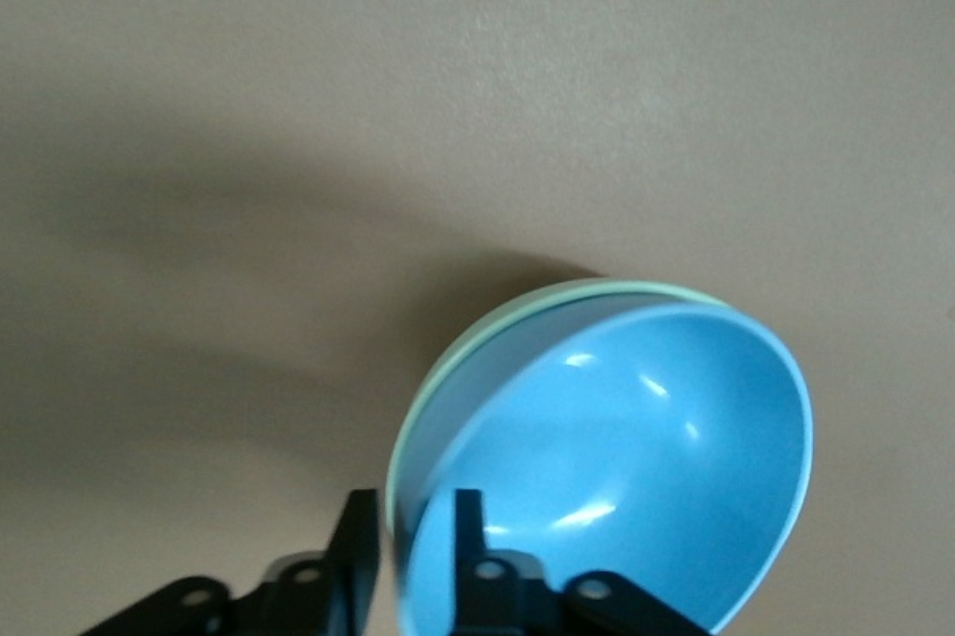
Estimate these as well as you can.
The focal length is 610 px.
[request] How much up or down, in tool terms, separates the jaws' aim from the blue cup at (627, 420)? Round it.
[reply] 0.01 m up
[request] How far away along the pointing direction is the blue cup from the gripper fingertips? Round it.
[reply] 0.06 m
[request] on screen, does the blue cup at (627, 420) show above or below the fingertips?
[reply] above
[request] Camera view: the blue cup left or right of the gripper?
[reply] right
